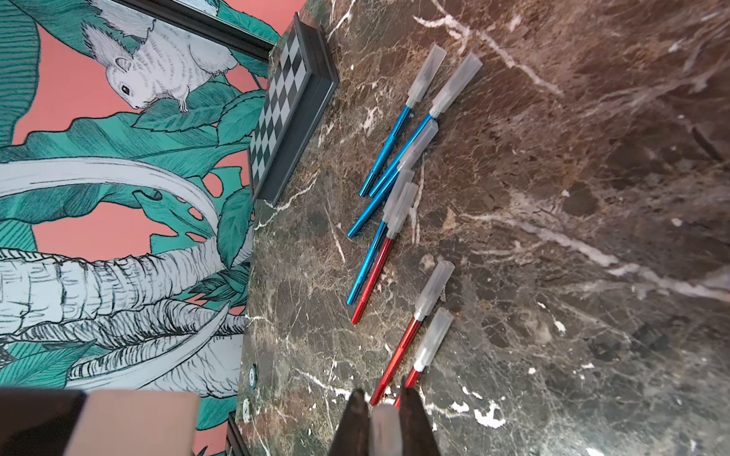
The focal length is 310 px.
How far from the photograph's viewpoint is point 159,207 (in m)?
0.616

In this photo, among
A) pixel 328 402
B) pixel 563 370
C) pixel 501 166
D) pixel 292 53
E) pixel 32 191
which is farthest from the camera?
pixel 32 191

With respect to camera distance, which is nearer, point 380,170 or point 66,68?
point 380,170

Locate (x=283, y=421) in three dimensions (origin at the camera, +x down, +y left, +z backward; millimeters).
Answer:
(247, 111, -442)

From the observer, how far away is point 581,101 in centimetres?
15.9

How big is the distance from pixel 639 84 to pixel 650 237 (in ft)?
0.219

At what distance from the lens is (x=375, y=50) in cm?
33.0

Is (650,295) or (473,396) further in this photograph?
(473,396)

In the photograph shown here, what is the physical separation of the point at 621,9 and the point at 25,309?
78.9cm

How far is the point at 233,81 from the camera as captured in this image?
685 millimetres

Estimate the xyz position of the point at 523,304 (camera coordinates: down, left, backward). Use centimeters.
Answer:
(4.1, -9.1, -17.7)

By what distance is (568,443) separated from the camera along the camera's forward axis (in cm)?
15.2

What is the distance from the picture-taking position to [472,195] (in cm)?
21.3

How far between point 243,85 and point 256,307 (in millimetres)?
444

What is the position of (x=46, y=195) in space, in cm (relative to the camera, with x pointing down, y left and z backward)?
(-5.0, 51.5, -53.4)

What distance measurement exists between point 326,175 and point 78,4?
549 millimetres

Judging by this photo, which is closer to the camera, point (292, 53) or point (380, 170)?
point (380, 170)

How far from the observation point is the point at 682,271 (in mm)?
123

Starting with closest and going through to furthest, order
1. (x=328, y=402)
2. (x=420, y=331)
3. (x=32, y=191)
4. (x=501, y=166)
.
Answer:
(x=501, y=166)
(x=420, y=331)
(x=328, y=402)
(x=32, y=191)

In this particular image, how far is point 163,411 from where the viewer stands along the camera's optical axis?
2.66 inches

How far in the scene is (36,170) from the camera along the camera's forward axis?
0.527 meters

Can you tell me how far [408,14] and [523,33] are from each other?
0.136m

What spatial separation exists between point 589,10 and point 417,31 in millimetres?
148
